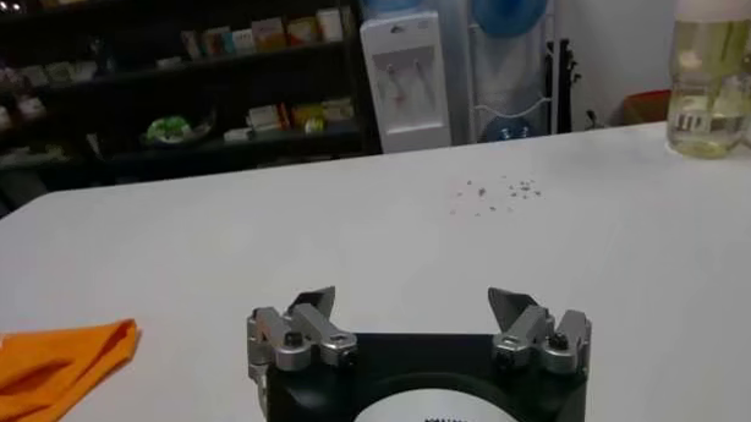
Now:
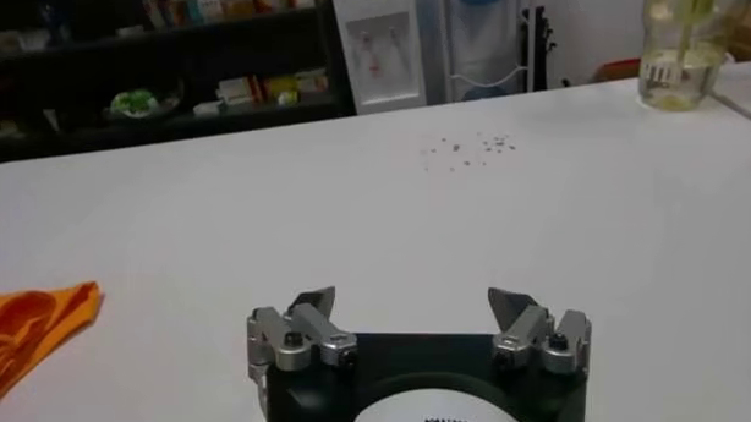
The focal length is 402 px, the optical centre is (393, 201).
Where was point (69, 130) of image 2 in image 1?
[107, 155]
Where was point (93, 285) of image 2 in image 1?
[131, 322]
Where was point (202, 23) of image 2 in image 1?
[235, 55]
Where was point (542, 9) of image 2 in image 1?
[567, 41]
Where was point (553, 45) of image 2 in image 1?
[577, 77]
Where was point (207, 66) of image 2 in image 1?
[238, 94]
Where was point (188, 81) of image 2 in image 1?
[220, 109]
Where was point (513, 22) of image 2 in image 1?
[537, 54]
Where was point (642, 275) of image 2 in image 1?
[674, 338]
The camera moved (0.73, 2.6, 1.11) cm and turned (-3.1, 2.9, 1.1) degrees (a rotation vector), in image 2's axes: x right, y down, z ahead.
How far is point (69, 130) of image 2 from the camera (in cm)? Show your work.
Same point in image 1: (107, 155)
Lens distortion: small
With the camera's turn undone = (107, 155) rotated by (3.1, -2.9, -1.1) degrees = (72, 137)
Disparity in y = 137 − 130 = 7 px, too small to triangulate
Depth by eye ≈ 195.4 cm
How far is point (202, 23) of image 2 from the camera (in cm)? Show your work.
Same point in image 1: (235, 55)
Lens distortion: small
With the camera's turn undone = (235, 55) rotated by (3.1, -2.9, -1.1) degrees = (204, 30)
Disparity in y = 30 − 23 = 7 px, too small to triangulate
Depth by eye ≈ 167.1 cm
